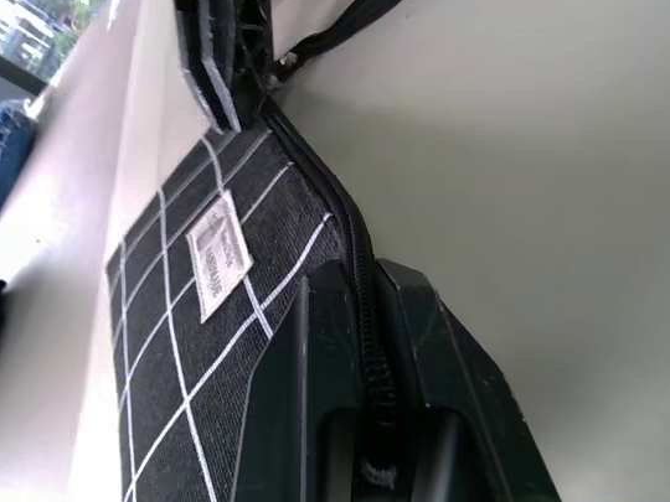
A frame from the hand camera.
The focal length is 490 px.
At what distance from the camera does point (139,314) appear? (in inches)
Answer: roughly 7.6 in
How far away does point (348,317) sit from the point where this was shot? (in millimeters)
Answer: roughly 72 mm
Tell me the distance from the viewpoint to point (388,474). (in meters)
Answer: roughly 0.067 m
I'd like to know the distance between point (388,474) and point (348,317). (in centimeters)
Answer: roughly 2.2 cm
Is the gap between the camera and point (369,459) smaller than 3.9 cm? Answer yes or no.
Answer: no
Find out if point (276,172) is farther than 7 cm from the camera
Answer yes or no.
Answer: yes
